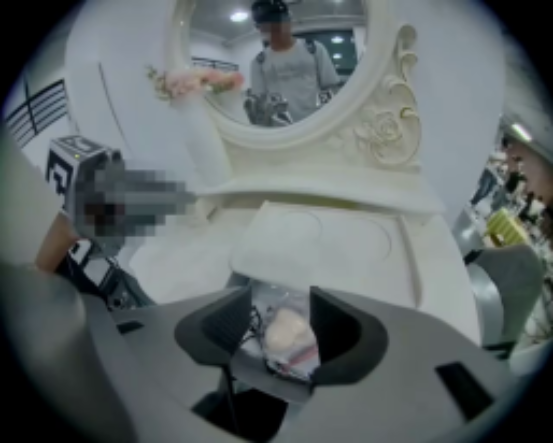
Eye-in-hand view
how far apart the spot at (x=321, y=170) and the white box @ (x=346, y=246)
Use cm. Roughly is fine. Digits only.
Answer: 19
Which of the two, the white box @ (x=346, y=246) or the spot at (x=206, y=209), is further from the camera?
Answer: spot at (x=206, y=209)
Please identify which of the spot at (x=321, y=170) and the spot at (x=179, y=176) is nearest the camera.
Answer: spot at (x=321, y=170)
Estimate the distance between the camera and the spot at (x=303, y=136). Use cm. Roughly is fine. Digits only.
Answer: 26
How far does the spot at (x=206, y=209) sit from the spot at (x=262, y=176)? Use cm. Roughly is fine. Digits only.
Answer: 20
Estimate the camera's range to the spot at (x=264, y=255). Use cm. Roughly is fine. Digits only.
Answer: 17
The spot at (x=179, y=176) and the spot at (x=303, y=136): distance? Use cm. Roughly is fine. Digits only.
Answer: 63
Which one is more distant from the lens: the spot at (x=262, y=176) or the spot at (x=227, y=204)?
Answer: spot at (x=227, y=204)
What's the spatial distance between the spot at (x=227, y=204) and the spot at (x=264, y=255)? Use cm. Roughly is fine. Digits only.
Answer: 30
